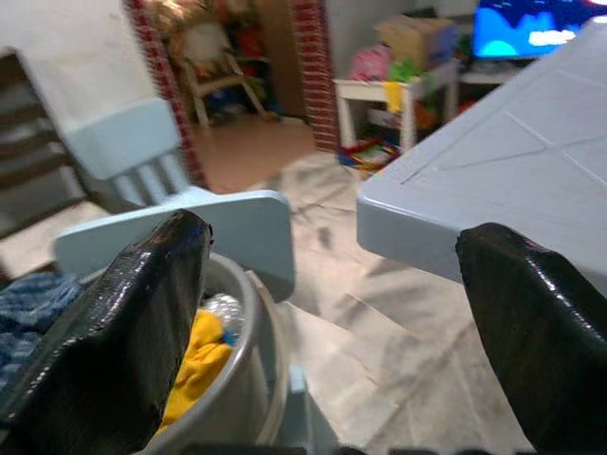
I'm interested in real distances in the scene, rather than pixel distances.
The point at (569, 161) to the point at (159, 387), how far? 318 millimeters.
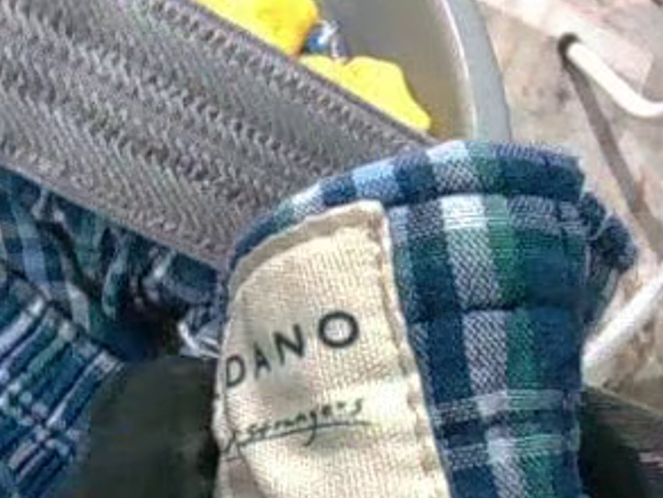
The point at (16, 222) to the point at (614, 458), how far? 131 millimeters.
